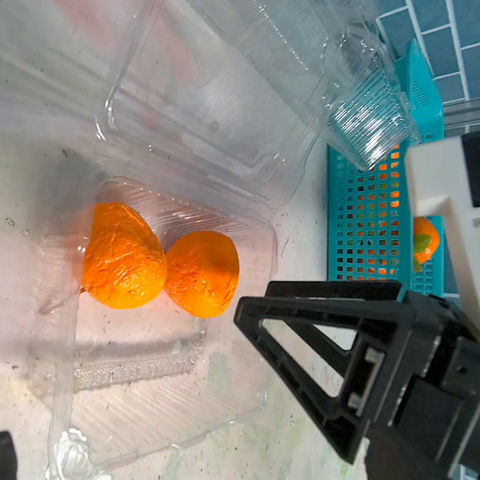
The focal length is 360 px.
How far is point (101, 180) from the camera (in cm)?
22.0
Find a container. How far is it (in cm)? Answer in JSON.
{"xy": [151, 26], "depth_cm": 25.3}
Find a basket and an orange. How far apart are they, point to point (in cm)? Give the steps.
Basket: at (369, 204), depth ≈ 44.4 cm
Orange: at (123, 264), depth ≈ 18.1 cm
Gap in the image plane ≈ 25.7 cm
Depth gap = 44.4 - 18.1 = 26.3 cm
Total distance = sqrt(gap in the image plane^2 + depth gap^2) = sqrt(25.7^2 + 26.3^2) = 36.8 cm
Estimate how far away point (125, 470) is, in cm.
23.4
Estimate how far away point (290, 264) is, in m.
0.411
